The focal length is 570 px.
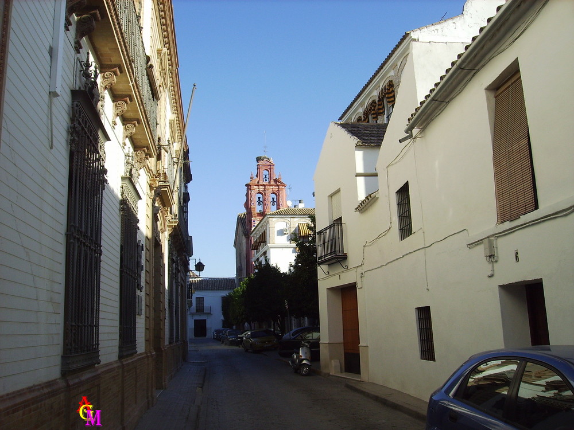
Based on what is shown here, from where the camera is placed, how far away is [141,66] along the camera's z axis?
1161 centimetres

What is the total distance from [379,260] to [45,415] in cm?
1055

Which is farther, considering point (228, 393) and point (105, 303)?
point (228, 393)

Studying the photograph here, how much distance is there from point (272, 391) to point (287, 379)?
3.13 meters

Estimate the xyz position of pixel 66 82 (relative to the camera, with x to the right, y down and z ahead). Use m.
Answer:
(-2.46, -1.48, 6.33)

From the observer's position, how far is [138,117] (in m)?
10.2

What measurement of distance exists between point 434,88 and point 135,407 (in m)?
7.81

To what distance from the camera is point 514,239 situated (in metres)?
7.78

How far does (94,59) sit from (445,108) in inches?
233

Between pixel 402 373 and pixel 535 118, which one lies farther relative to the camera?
pixel 402 373

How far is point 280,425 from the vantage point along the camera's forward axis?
401 inches

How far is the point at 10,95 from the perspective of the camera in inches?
178

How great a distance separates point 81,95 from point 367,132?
1199cm

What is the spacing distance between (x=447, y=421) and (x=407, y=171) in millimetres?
7971

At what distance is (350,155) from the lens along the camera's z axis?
16781 mm

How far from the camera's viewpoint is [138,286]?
11742mm

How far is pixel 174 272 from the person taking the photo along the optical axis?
22938 mm

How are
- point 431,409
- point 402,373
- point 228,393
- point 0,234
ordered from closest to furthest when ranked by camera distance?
point 0,234 < point 431,409 < point 402,373 < point 228,393

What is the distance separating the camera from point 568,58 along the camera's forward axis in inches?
259

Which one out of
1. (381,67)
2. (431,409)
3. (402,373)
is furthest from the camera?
(381,67)

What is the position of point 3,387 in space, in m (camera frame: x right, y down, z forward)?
(-2.14, 1.30, 4.27)

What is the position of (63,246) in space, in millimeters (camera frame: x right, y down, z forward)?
(-2396, 335, 6074)

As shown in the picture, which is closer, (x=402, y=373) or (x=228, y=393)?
(x=402, y=373)
